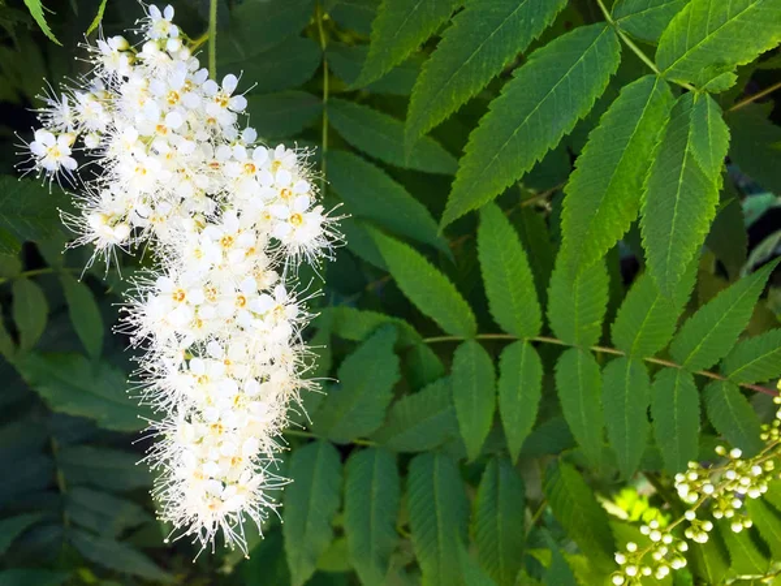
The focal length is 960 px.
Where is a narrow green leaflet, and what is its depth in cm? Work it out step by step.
Pixel: (680, 194)
Edge pixels: (664, 293), (698, 98)
Apparent size = √((698 - 664)² + (293 - 98)²) = 198 px
Physical size ≈ 4.6 cm
Depth = focal length · physical size / apparent size = 960 · 4.6 / 198 = 22.3 cm
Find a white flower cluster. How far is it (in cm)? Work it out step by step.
Pixel: (201, 259)
Edge pixels: (142, 21), (244, 544)
Apparent size = √((244 - 142)² + (544 - 21)²) = 533 px
Physical size ≈ 13.9 cm
Depth = focal length · physical size / apparent size = 960 · 13.9 / 533 = 25.0 cm
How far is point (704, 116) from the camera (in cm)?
22.1
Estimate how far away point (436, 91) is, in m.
0.229
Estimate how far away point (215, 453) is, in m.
0.251
